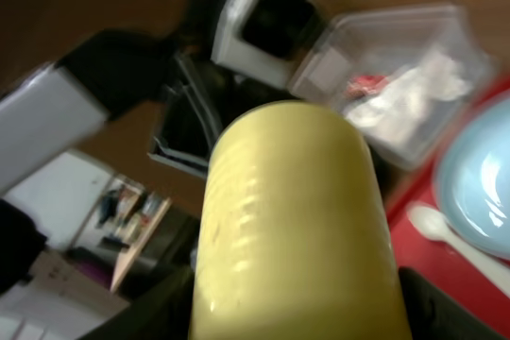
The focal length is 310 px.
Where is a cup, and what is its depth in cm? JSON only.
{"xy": [292, 217], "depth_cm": 8.2}
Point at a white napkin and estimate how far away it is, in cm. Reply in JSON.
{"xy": [414, 79], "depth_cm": 44.0}
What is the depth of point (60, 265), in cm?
33.9
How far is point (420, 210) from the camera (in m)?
0.366
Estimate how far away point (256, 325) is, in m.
0.067
